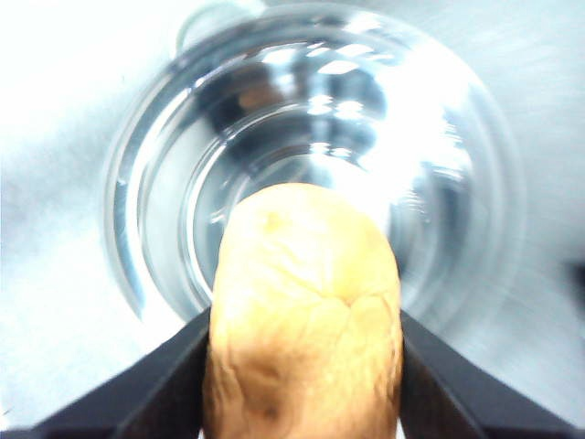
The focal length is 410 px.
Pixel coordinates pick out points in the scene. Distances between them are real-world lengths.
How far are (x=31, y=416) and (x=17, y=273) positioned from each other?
128 millimetres

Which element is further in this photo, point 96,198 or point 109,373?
point 96,198

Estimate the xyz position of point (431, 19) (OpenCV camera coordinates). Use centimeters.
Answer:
(12.6, -19.1, 39.9)

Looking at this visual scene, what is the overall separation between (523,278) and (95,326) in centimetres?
37.6

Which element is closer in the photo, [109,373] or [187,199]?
[187,199]

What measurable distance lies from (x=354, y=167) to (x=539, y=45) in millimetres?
224

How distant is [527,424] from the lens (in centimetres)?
6.7

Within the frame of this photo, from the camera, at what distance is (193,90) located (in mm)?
276

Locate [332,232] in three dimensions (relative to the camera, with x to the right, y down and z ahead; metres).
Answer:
(0.008, 0.003, 0.099)

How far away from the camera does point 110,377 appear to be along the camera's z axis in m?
0.364

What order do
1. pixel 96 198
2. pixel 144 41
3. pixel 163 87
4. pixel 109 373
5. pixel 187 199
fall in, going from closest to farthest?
pixel 163 87
pixel 187 199
pixel 109 373
pixel 96 198
pixel 144 41

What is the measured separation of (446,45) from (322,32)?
0.588 feet

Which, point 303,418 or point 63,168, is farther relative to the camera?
point 63,168

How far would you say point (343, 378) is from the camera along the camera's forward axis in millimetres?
85

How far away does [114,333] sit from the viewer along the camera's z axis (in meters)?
0.371

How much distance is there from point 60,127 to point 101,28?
0.365ft

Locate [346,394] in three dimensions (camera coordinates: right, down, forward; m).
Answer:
(0.009, 0.036, 0.084)

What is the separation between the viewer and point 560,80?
0.381 m

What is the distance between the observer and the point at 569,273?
350 mm

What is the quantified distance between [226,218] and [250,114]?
0.086m

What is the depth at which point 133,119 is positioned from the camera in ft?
0.847

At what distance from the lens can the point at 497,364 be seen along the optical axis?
342 mm

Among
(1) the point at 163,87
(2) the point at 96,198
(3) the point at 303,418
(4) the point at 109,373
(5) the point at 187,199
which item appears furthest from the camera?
(2) the point at 96,198
